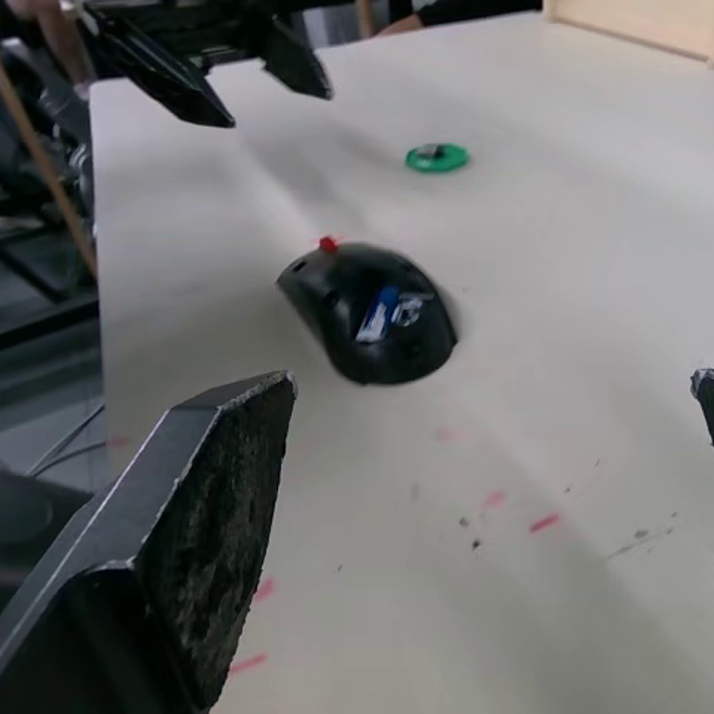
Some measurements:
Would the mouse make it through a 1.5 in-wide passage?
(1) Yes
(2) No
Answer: 2
